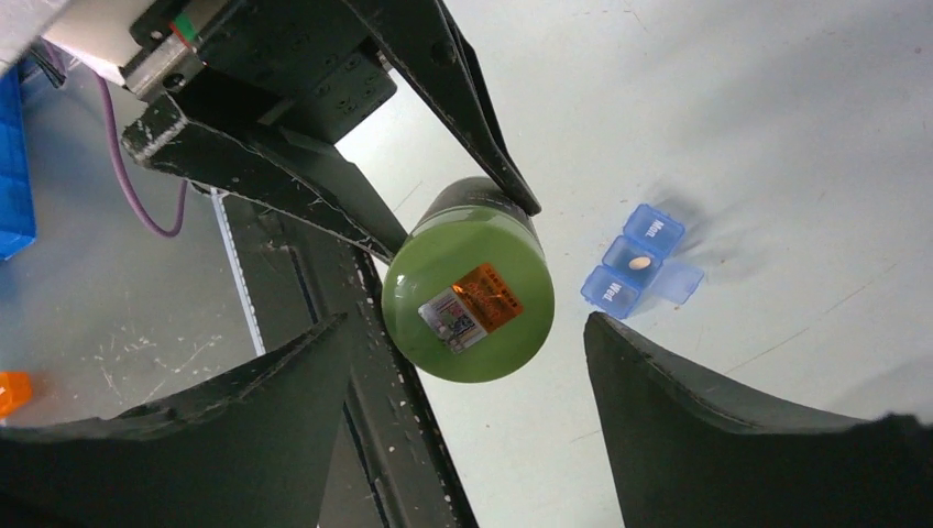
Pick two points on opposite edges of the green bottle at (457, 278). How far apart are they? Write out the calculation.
Real span ~ 4.9 cm
Opposite edges: (411, 233), (536, 353)
Span in the image = sqrt((536 - 411)**2 + (353 - 233)**2) = 173 px
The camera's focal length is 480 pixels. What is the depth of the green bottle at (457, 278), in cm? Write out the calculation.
Depth = focal length * real span / span in the image = 480 * 4.9 / 173 = 13.6 cm
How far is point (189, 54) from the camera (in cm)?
12.5
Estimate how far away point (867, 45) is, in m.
0.36
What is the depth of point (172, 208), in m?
0.52
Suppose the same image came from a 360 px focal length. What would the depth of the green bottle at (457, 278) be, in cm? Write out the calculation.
Depth = focal length * real span / span in the image = 360 * 4.9 / 173 = 10.2 cm
